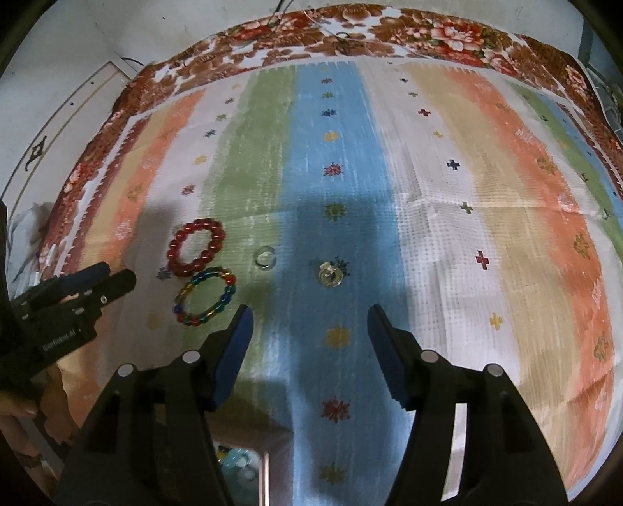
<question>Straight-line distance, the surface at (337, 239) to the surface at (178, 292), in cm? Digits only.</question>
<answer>17.3</answer>
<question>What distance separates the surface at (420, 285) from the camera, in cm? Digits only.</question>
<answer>18.6</answer>
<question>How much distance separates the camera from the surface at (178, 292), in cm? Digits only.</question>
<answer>22.2</answer>
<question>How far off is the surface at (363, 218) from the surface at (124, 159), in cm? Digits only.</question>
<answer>54.7</answer>
